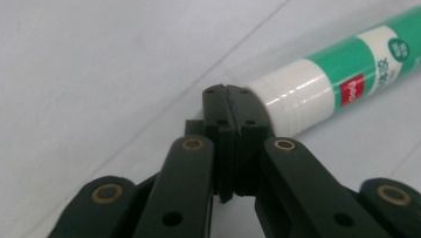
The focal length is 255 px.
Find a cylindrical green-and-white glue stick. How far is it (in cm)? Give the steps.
Location: (363, 73)
Opposite edges: (343, 40), (370, 95)
Size in pixels = √((370 − 343)² + (95 − 40)²) = 61 px
Real size ≈ 2.7 cm
Depth = focal length × real size ÷ size in pixels = 255 × 2.7 ÷ 61 = 11.3 cm
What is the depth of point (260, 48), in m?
0.11
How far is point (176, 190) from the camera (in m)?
0.06
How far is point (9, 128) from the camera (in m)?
0.10
